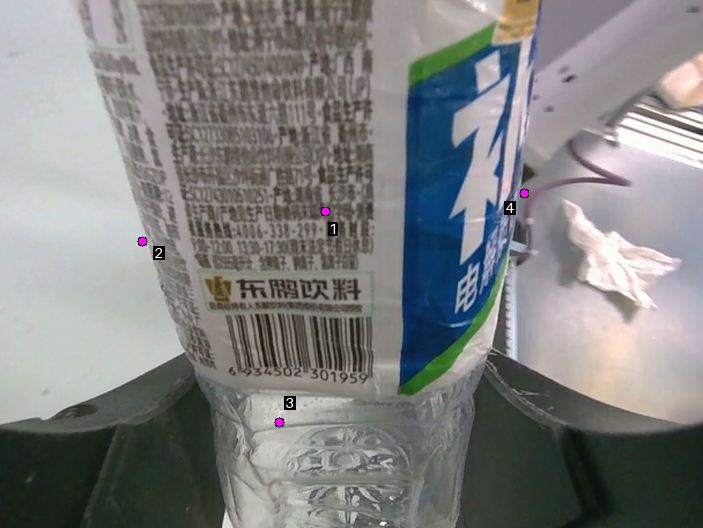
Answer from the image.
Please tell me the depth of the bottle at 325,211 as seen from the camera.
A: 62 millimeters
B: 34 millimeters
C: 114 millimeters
A
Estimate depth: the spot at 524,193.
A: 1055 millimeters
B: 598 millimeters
B
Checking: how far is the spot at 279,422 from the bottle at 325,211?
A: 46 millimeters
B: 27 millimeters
A
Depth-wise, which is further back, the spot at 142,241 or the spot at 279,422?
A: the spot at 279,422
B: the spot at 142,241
B
